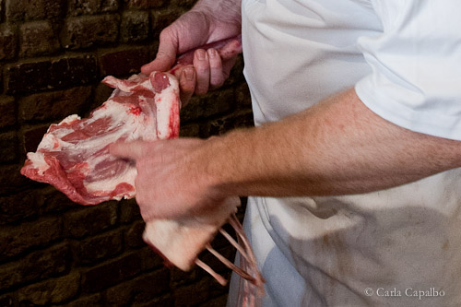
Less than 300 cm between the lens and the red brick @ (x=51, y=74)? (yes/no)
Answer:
Yes
